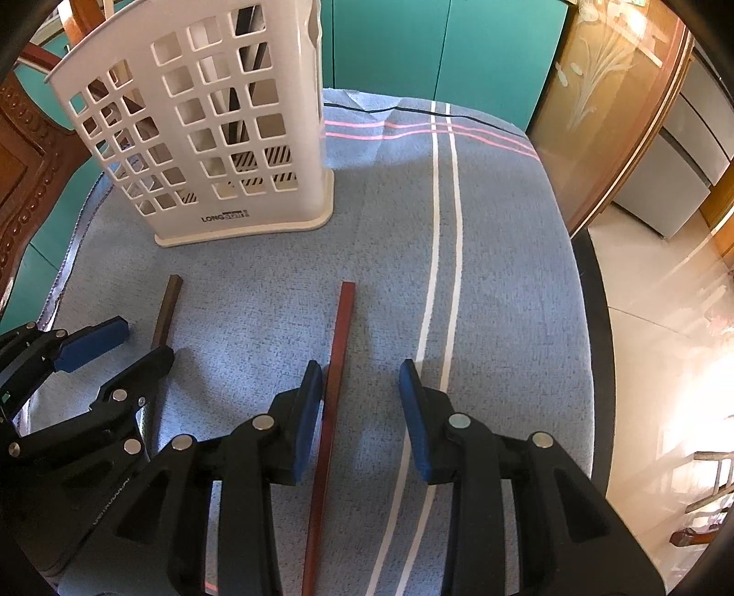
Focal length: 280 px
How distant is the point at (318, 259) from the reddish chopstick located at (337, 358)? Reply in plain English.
The actual distance between the reddish chopstick located at (337, 358) and the point at (318, 259) is close to 5.8 centimetres.

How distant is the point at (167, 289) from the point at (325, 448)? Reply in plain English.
The actual distance between the point at (325, 448) and the point at (167, 289) is close to 13.0 centimetres.

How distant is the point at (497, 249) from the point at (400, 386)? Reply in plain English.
The actual distance between the point at (400, 386) and the point at (497, 249) is close to 9.6 centimetres.

